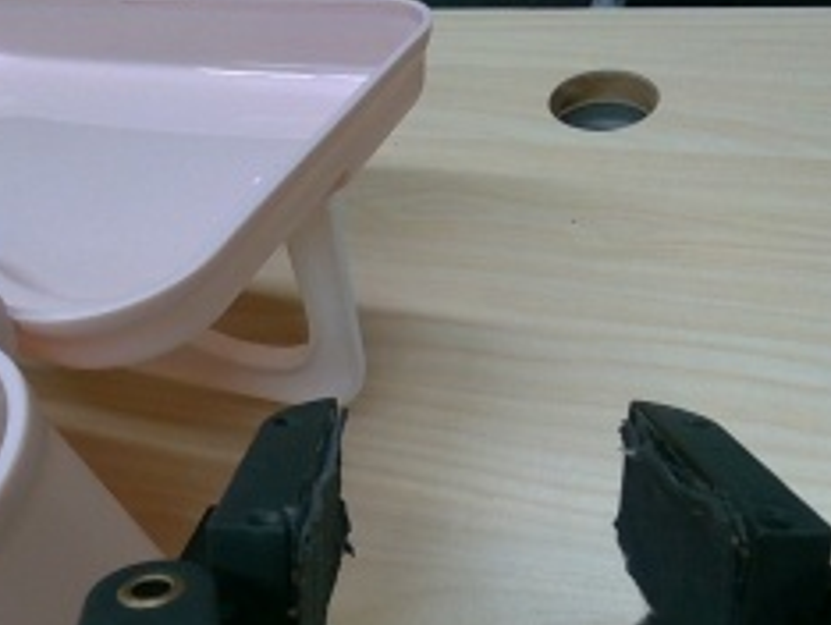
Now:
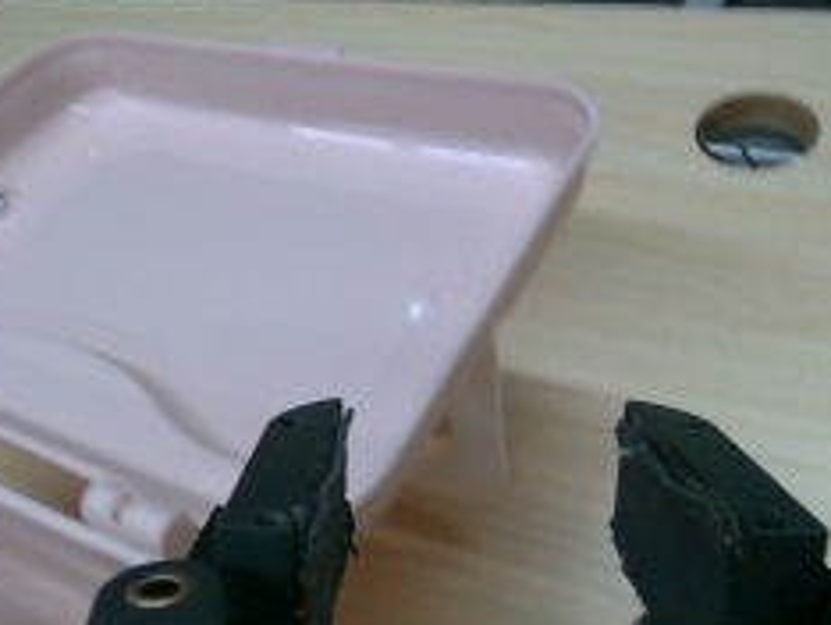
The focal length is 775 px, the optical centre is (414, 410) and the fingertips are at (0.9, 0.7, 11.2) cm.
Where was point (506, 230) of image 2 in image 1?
[332, 106]
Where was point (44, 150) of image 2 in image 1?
out of view
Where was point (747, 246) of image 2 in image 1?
[597, 191]
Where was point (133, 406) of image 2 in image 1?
out of view
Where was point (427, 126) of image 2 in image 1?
[279, 51]
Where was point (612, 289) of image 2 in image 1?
[475, 232]
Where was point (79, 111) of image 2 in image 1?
out of view
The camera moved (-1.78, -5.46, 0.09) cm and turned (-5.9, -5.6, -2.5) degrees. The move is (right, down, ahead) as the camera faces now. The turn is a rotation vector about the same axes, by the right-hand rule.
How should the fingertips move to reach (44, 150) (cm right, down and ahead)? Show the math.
In image 1: out of view, so can't triangulate
Depth ≈ 27.7 cm
Right of the camera = (x - centre x) * depth / focal length = (44 - 414) * 27.7 / 775 = -13.2 cm
Down from the camera = (y - centre y) * depth / focal length = (150 - 410) * 27.7 / 775 = -9.3 cm
Offset = (right, down, depth) - fingertips = (-13.2, -9.3, 27.7) - (0.9, 0.7, 11.2) = (-14.1, -10.0, 16.5) cm
Between the fingers? no
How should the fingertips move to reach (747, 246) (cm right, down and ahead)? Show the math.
In image 1: (597, 191)
Lens distortion: small
With the camera's turn undone = (597, 191) rotated by (5.9, 5.6, 2.5) degrees = (699, 104)
Disparity in y = 104 - 246 = -142 px
Pixels from centre = 104 - 410 = -306 px
Depth = (focal length * move down - pixels from centre * move ahead) / disparity = (775 * (-5.46) - (-306) * 0.09) / (-142) = (-4231.5 - (-27.54)) / (-142) = -4203.96 / (-142) = 29.6 cm
Right of the camera = (x - centre x) * depth / focal length = (747 - 414) * 29.6 / 775 = 12.7 cm
Down from the camera = (y - centre y) * depth / focal length = (246 - 410) * 29.6 / 775 = -6.3 cm
Offset = (right, down, depth) - fingertips = (12.7, -6.3, 29.6) - (0.9, 0.7, 11.2) = (11.8, -7.0, 18.4) cm
Between the fingers? no
